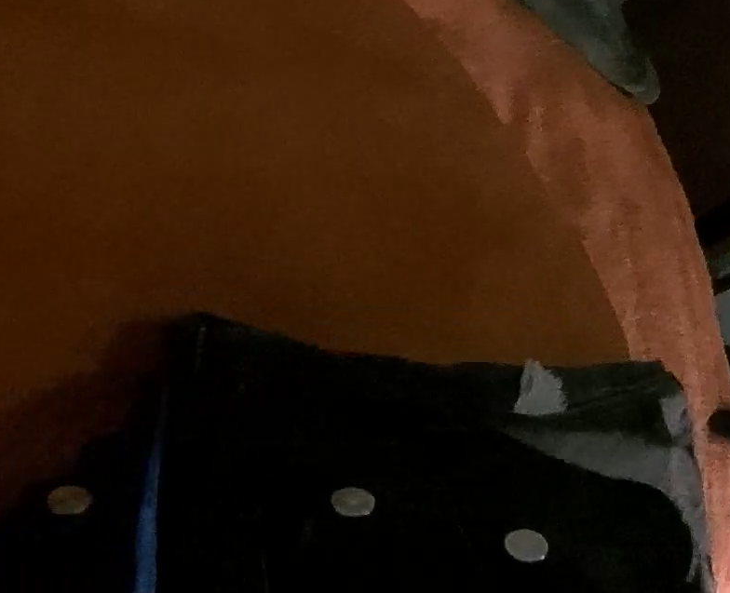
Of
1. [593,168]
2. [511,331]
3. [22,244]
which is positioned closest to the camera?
[22,244]

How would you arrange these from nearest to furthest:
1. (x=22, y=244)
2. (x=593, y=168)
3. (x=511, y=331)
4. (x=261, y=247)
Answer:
(x=22, y=244) < (x=261, y=247) < (x=511, y=331) < (x=593, y=168)

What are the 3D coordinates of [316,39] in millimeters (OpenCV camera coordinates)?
(-17, -107, 224)

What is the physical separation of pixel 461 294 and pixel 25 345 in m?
0.160

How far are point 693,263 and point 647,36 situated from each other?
0.859m

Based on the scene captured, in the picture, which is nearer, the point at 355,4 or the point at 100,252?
the point at 100,252

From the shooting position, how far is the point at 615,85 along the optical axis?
595mm

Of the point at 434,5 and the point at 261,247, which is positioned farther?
the point at 434,5

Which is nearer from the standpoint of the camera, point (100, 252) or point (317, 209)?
point (100, 252)

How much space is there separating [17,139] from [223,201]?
0.060 metres

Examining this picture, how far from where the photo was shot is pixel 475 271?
237 millimetres

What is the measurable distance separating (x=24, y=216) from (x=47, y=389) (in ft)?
0.136

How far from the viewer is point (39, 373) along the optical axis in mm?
105

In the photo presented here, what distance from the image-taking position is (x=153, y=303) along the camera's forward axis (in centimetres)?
13.1

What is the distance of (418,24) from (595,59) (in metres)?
0.361

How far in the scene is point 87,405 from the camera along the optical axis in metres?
0.111

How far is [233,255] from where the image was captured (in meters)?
0.153

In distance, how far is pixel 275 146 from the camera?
0.181 metres

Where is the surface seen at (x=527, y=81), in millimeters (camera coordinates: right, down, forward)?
(125, -149, 386)

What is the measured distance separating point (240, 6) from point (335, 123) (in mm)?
60

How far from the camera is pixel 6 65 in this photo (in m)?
0.122

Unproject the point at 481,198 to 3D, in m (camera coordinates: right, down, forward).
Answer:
(0.056, -0.044, 0.266)

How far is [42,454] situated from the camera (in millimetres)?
100
